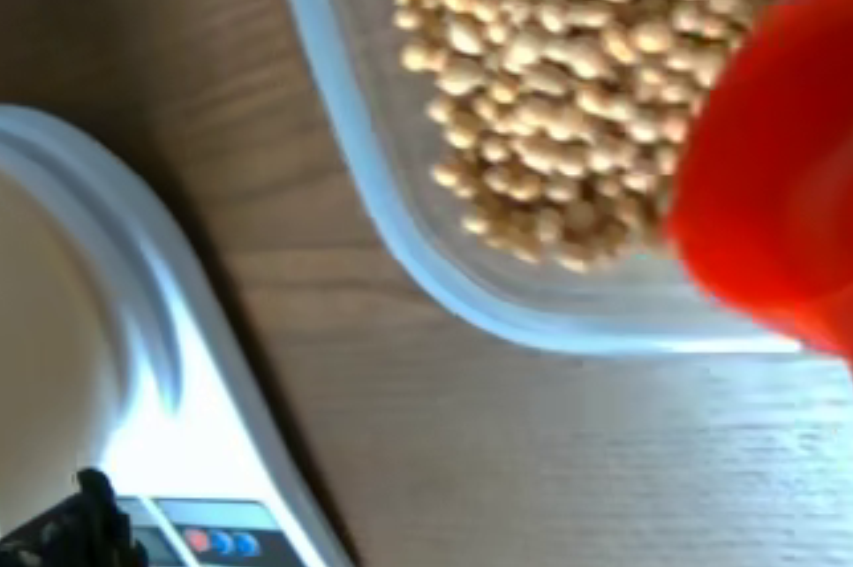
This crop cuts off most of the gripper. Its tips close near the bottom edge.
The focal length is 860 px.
[request] For alignment with the scale at (197, 412), is a rightward move of the end effector required? True or false?
[reply] False.
